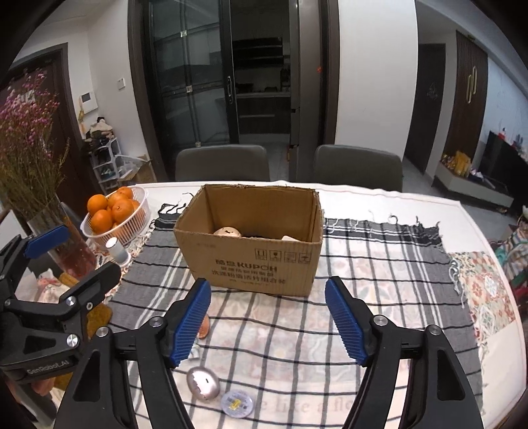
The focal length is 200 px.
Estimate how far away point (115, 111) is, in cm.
121.1
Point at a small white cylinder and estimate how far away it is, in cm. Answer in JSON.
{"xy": [117, 251], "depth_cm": 40.6}
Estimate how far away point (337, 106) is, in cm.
113.1
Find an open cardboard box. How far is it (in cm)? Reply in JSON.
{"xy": [254, 251], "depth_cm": 28.9}
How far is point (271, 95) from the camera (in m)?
2.66
